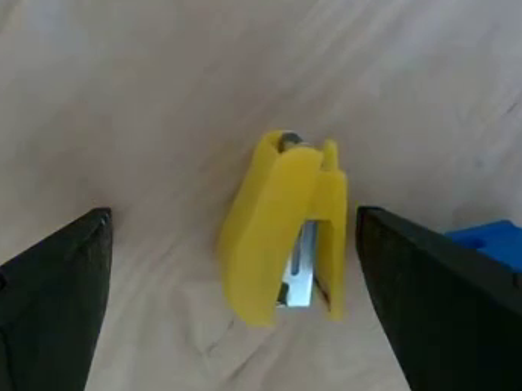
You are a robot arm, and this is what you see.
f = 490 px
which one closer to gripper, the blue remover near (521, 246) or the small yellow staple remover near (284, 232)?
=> The small yellow staple remover
